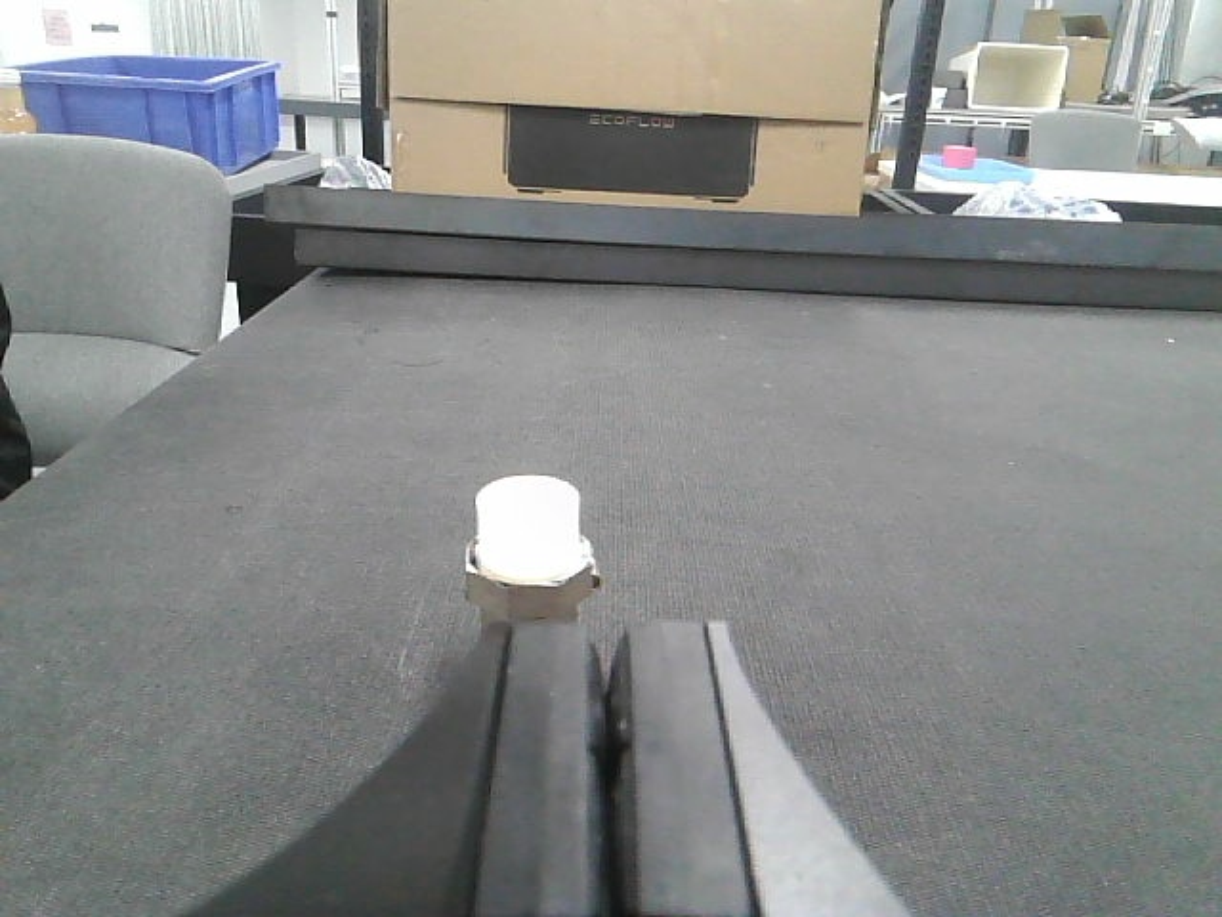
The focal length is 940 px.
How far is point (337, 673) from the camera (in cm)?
36.1
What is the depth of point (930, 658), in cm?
38.6
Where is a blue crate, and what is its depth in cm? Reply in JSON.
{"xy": [155, 106], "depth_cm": 145.7}
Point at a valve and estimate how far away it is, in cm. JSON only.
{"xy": [531, 551], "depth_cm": 28.6}
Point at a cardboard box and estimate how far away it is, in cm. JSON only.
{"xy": [631, 98], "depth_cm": 90.4}
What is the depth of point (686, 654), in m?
0.097
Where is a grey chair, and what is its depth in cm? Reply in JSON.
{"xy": [105, 268], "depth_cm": 115.3}
